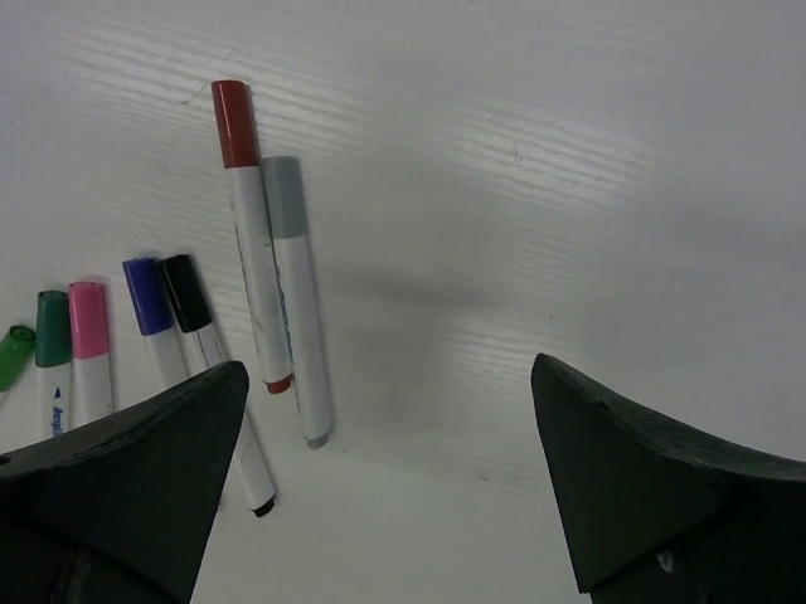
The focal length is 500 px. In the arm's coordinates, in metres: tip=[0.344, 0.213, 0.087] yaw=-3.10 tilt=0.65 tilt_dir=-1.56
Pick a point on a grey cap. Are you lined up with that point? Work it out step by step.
Grey cap: pixel (281, 170)
Where the gripper would land if it went straight down: (390, 318)
Error right in the image ≈ -0.041 m
Error up in the image ≈ 0.061 m
Image right, in the arm's axes = (cos(yaw), sin(yaw)) = (cos(-3.10), sin(-3.10)) = (-0.999, -0.042)
Image up, in the arm's axes = (-sin(yaw), cos(yaw)) = (0.042, -0.999)
Move = error right × image right + error up × image up = -0.041 × (-0.999, -0.042) + 0.061 × (0.042, -0.999) = (0.044, -0.059) m
New position = tip + move = (0.344, 0.213) + (0.044, -0.059) = (0.388, 0.154) m
Length of the move = √(0.044² + (-0.059)²) = 0.074 m
Lined up (within 0.02 m)? 0.074 ≥ 0.02, so no
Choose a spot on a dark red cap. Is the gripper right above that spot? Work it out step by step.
Dark red cap: pixel (231, 93)
Where the gripper would land if it went straight down: (390, 318)
Error right in the image ≈ -0.056 m
Error up in the image ≈ 0.088 m
Image right, in the arm's axes = (cos(yaw), sin(yaw)) = (cos(-3.10), sin(-3.10)) = (-0.999, -0.042)
Image up, in the arm's axes = (-sin(yaw), cos(yaw)) = (0.042, -0.999)
Move = error right × image right + error up × image up = -0.056 × (-0.999, -0.042) + 0.088 × (0.042, -0.999) = (0.060, -0.086) m
New position = tip + move = (0.344, 0.213) + (0.060, -0.086) = (0.404, 0.127) m
Length of the move = √(0.060² + (-0.086)²) = 0.105 m
Lined up (within 0.02 m)? 0.105 ≥ 0.02, so no
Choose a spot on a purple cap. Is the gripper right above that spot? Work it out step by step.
Purple cap: pixel (153, 308)
Where the gripper would land if it went straight down: (390, 318)
Error right in the image ≈ -0.096 m
Error up in the image ≈ 0.008 m
Image right, in the arm's axes = (cos(yaw), sin(yaw)) = (cos(-3.10), sin(-3.10)) = (-0.999, -0.042)
Image up, in the arm's axes = (-sin(yaw), cos(yaw)) = (0.042, -0.999)
Move = error right × image right + error up × image up = -0.096 × (-0.999, -0.042) + 0.008 × (0.042, -0.999) = (0.096, -0.004) m
New position = tip + move = (0.344, 0.213) + (0.096, -0.004) = (0.440, 0.209) m
Length of the move = √(0.096² + (-0.004)²) = 0.096 m
Lined up (within 0.02 m)? 0.096 ≥ 0.02, so no
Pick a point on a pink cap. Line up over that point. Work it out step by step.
Pink cap: pixel (85, 295)
Where the gripper would land if it went straight down: (390, 318)
Error right in the image ≈ -0.124 m
Error up in the image ≈ 0.014 m
Image right, in the arm's axes = (cos(yaw), sin(yaw)) = (cos(-3.10), sin(-3.10)) = (-0.999, -0.042)
Image up, in the arm's axes = (-sin(yaw), cos(yaw)) = (0.042, -0.999)
Move = error right × image right + error up × image up = -0.124 × (-0.999, -0.042) + 0.014 × (0.042, -0.999) = (0.124, -0.009) m
New position = tip + move = (0.344, 0.213) + (0.124, -0.009) = (0.468, 0.204) m
Length of the move = √(0.124² + (-0.009)²) = 0.124 m
Lined up already (within 0.02 m)? 0.124 ≥ 0.02, so no
